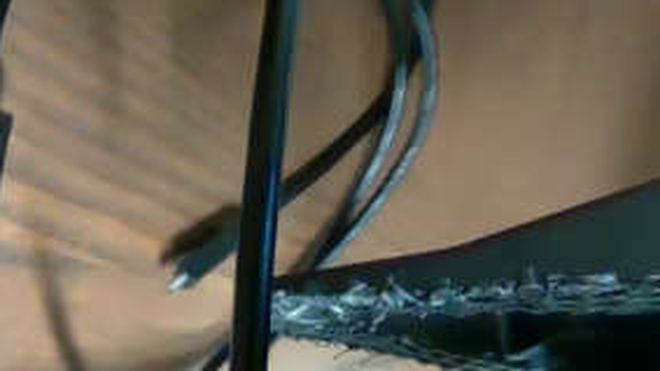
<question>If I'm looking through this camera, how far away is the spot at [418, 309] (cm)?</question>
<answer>about 13.8 cm</answer>
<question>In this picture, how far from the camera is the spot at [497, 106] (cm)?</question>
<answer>about 30.0 cm</answer>
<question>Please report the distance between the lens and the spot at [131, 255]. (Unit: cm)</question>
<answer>about 20.4 cm</answer>
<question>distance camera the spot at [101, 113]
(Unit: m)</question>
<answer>about 0.178 m</answer>
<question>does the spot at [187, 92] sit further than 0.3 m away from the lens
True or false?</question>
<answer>false</answer>
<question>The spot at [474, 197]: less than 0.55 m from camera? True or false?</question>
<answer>true</answer>
